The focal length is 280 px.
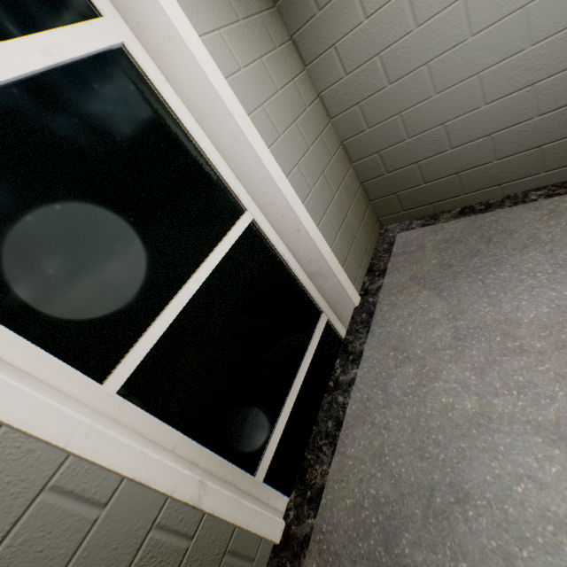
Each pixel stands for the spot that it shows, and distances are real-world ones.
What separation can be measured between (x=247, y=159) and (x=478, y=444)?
4.92 ft

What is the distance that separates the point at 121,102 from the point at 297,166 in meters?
0.85

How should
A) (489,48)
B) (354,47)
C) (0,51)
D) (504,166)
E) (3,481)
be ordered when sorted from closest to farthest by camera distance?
(3,481), (0,51), (489,48), (354,47), (504,166)

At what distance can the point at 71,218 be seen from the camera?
93cm

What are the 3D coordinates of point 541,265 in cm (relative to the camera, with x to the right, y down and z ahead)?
(123, -9, 135)

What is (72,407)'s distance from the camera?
2.43 feet

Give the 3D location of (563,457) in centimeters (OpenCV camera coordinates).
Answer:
(87, 54, 88)

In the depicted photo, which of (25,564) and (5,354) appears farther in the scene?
(5,354)

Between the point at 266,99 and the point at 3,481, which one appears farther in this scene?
the point at 266,99

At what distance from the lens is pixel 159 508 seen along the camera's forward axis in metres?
0.85

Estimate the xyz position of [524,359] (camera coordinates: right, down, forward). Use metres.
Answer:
(0.95, 0.30, 1.12)

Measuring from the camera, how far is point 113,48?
1081 mm

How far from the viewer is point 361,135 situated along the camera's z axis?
1.90 m

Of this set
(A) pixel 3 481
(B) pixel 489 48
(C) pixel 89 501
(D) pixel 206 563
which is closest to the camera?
(A) pixel 3 481

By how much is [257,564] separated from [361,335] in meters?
1.12

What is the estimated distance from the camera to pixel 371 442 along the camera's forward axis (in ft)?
4.00

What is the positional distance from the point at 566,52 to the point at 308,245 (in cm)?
145

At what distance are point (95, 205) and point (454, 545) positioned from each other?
160cm

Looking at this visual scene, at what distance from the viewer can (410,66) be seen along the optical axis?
5.06ft

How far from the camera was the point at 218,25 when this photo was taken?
1253 millimetres

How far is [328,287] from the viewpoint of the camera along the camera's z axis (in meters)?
1.81

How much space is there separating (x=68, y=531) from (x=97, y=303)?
61 cm

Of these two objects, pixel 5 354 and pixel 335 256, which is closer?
pixel 5 354
